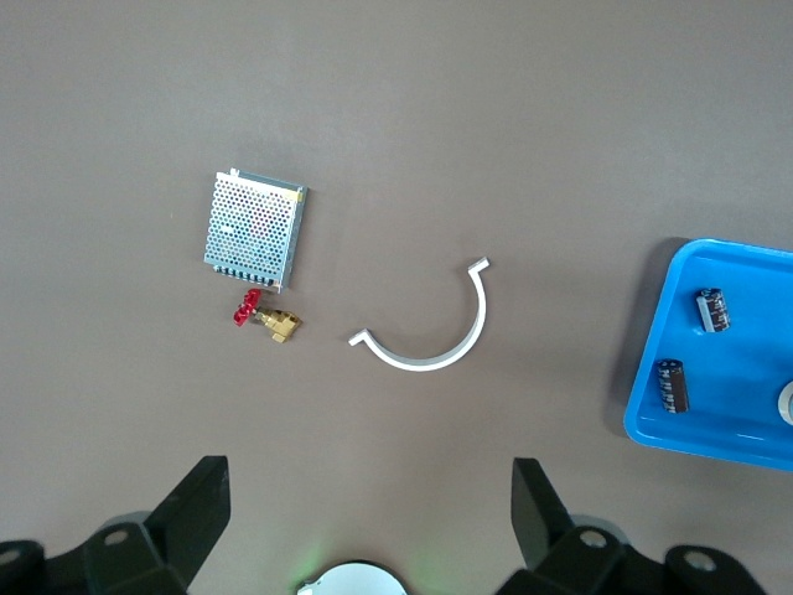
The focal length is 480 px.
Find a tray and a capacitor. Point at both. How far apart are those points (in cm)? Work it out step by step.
Tray: pixel (739, 366), depth ≈ 59.9 cm
Capacitor: pixel (670, 368), depth ≈ 58.0 cm
Offset across the image ≈ 9.7 cm
Depth offset = 59.9 - 58.0 = 1.9 cm
Distance = sqrt(offset across the image^2 + depth offset^2) = sqrt(9.7^2 + 1.9^2) = 9.9 cm
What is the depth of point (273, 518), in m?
0.70
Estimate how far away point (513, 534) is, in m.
0.68
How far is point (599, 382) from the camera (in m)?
0.62
